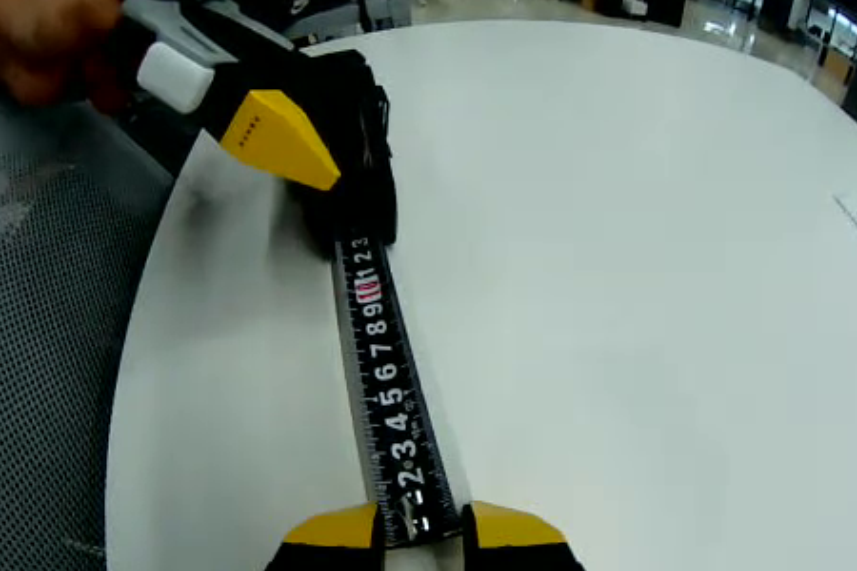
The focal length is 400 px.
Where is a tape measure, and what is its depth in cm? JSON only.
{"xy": [402, 463], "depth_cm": 12.3}
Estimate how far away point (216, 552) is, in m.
0.117
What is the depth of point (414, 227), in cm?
20.4
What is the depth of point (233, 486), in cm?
13.3
